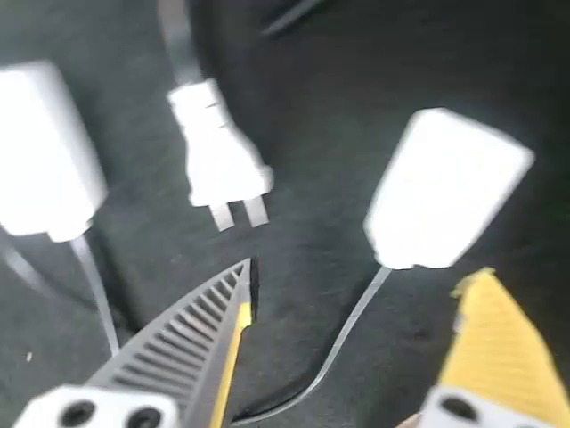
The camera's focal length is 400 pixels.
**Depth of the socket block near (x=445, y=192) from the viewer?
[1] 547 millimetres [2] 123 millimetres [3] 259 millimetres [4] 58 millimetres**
2

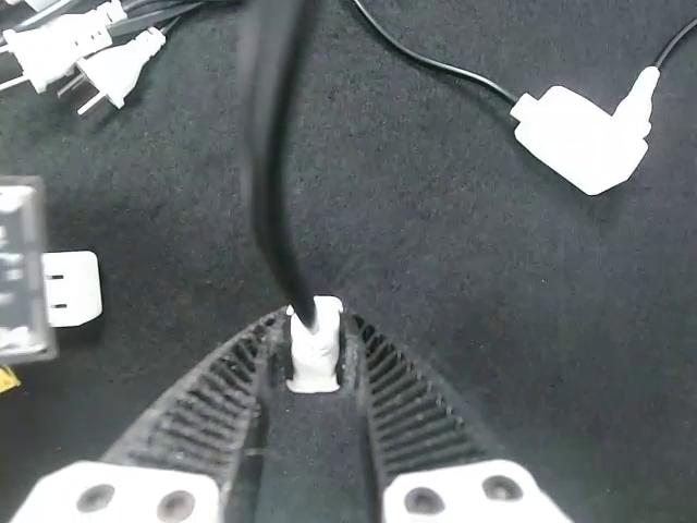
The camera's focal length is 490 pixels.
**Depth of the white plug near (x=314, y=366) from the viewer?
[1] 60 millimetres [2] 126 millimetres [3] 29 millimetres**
2

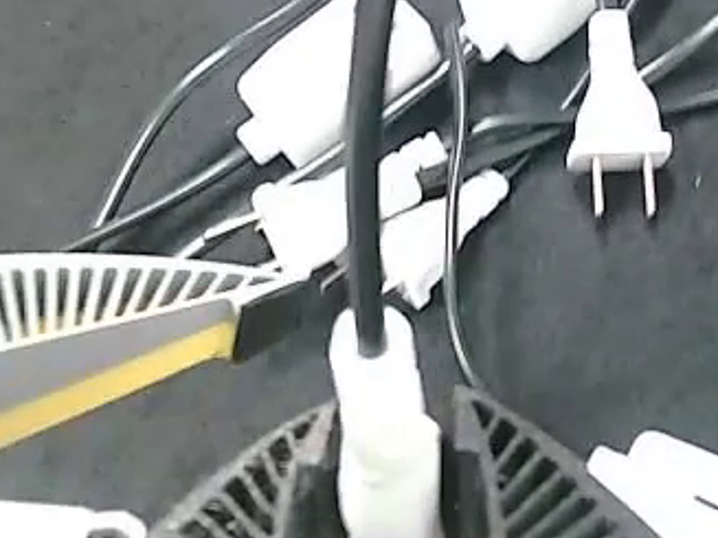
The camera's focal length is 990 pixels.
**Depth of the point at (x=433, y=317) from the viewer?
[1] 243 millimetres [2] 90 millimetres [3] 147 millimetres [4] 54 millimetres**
1

